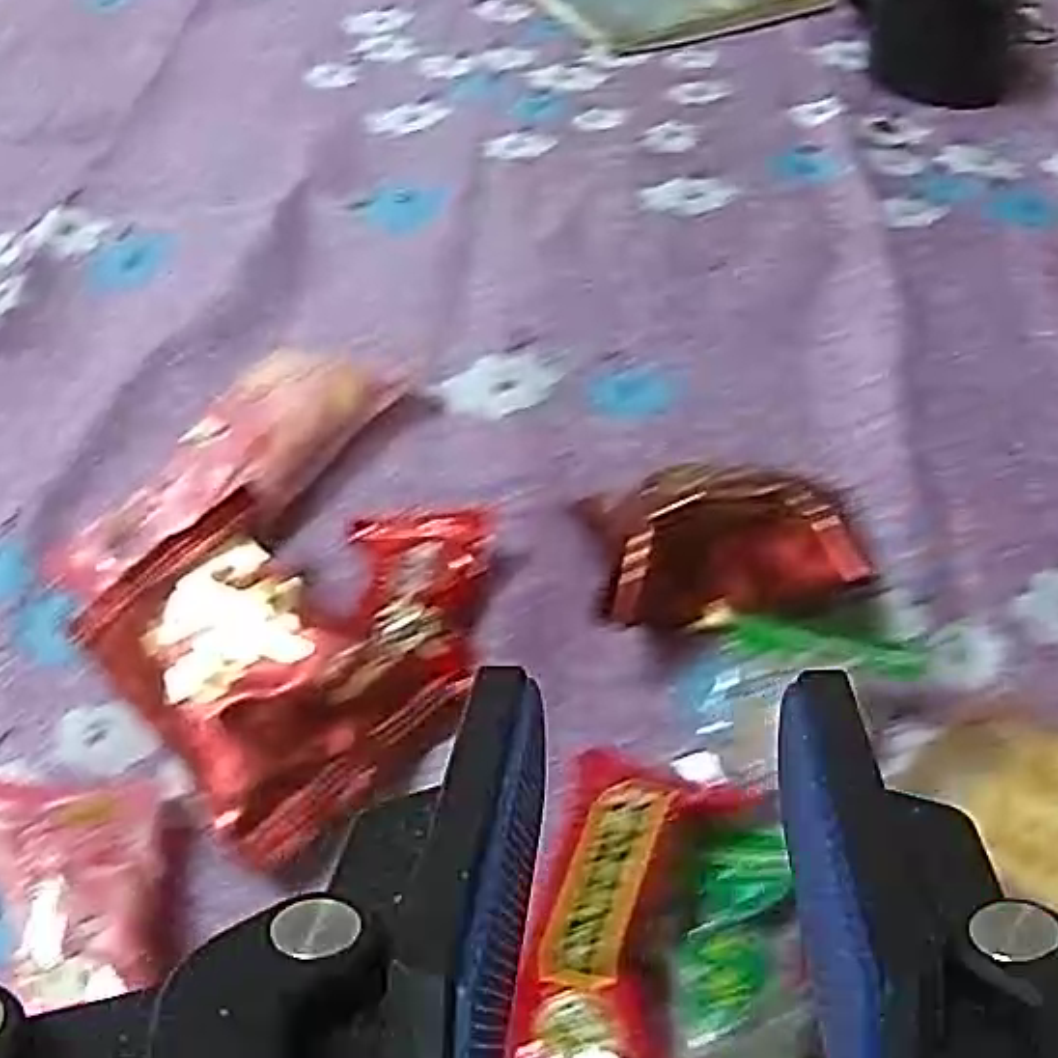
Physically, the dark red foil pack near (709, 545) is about 1.8 inches in length.
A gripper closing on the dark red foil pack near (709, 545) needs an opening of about 1.2 inches.
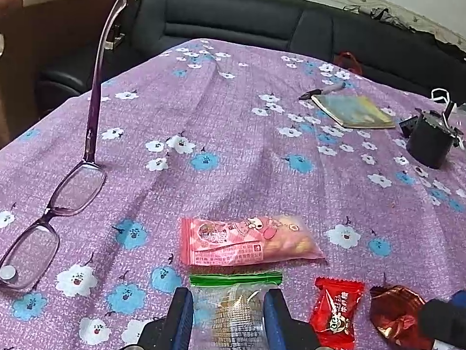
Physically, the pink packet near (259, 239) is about 3.4 inches in length.
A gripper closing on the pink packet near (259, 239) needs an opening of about 1.2 inches.
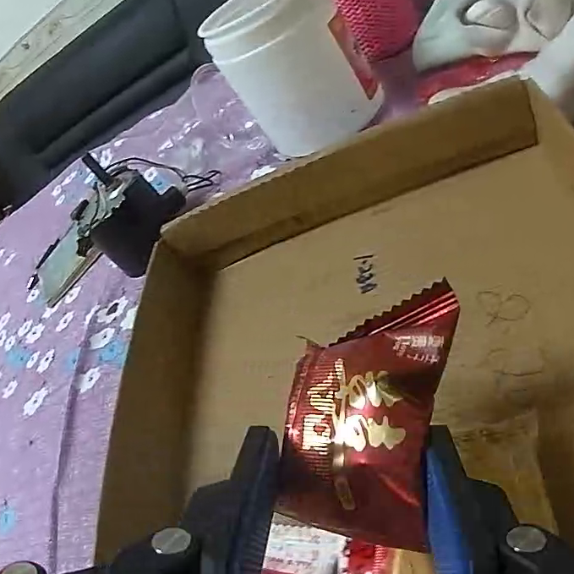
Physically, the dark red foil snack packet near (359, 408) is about 2.1 inches in length.
